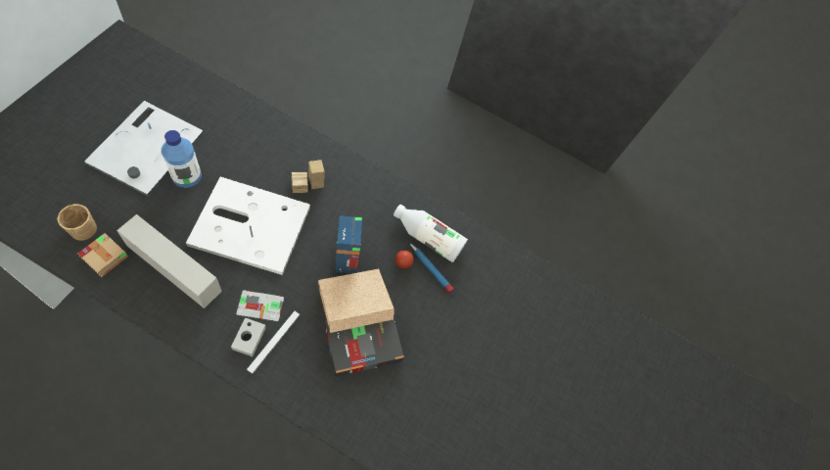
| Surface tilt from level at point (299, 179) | 1 deg |
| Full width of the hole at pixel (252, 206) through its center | 0.023 m |
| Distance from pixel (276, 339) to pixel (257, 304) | 0.089 m |
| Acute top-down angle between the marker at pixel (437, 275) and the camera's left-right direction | 50 deg |
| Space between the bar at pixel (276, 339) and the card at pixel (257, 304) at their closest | 0.016 m |
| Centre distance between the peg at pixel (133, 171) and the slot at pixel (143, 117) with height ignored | 0.156 m |
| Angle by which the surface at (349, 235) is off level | 0 deg |
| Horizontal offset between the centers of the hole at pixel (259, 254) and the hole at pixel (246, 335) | 0.179 m |
